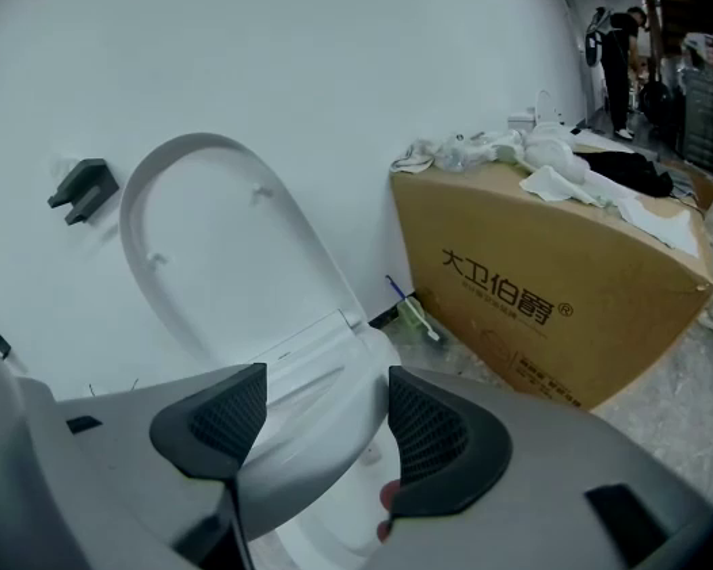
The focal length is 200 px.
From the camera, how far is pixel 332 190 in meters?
0.574

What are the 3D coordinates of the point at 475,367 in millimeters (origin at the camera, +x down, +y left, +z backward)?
(318, -455, -727)

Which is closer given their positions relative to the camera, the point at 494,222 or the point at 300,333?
the point at 494,222

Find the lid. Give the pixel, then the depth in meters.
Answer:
[218, 244], 0.342 meters

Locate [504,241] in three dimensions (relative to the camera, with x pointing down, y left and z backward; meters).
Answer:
(-0.084, -0.314, -0.386)

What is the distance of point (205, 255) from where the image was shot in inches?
13.31

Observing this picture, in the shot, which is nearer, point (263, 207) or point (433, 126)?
point (263, 207)

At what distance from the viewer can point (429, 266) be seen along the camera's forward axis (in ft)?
2.391

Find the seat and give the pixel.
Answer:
(300,452)

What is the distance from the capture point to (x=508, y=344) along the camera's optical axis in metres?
0.537

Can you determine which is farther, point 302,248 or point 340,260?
point 340,260

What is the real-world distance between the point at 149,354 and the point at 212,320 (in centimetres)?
49.6

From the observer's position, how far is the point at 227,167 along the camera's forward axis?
0.978 feet

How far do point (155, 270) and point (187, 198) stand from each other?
16.3cm

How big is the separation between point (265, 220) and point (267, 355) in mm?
311

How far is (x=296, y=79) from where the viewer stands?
36.4 centimetres

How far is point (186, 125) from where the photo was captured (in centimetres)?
30.5

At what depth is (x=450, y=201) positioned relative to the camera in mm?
466
